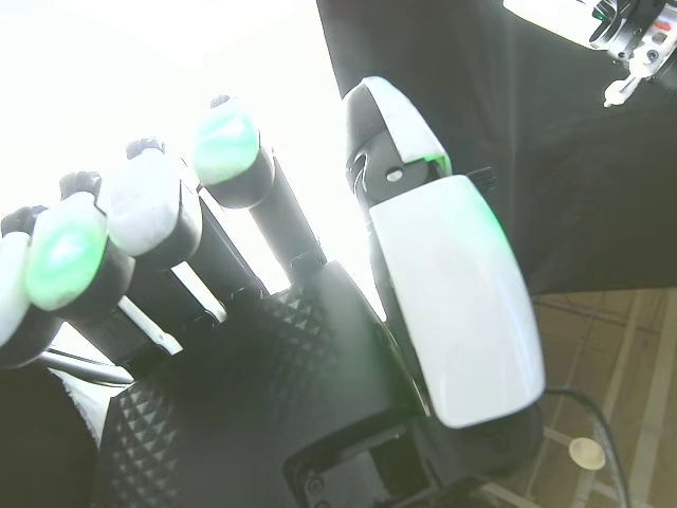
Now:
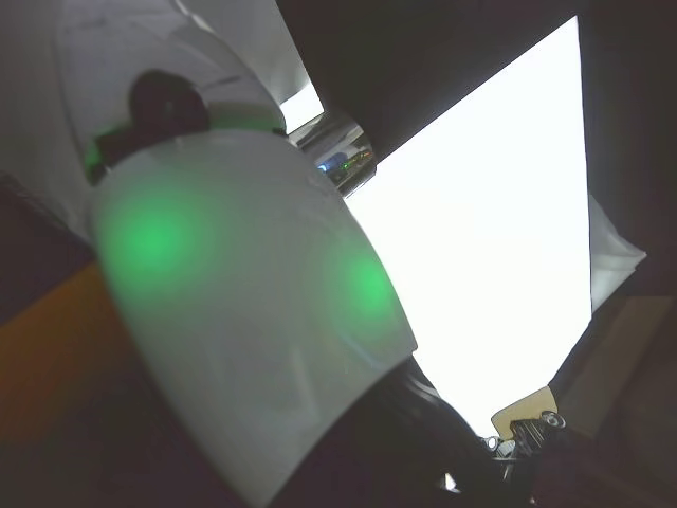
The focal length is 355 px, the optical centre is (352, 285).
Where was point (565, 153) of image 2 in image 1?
[322, 152]
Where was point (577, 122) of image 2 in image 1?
[333, 127]
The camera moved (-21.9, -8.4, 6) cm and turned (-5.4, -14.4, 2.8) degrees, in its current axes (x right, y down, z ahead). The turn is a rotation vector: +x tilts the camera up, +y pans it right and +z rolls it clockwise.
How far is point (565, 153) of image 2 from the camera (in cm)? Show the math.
Same point in image 1: (322, 152)
Lens distortion: too large to triangulate
Depth by eye ~ 48.0 cm
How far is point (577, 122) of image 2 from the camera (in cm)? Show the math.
Same point in image 1: (333, 127)
Lens distortion: too large to triangulate
Depth by eye ~ 47.8 cm
